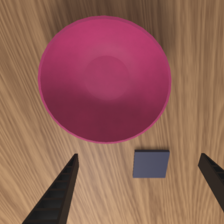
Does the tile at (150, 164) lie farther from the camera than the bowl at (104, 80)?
yes
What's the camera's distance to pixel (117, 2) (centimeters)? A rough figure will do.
22
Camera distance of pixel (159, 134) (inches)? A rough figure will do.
12
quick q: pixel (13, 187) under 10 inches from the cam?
no
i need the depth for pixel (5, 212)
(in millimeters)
406
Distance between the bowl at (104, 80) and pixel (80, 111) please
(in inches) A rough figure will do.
2
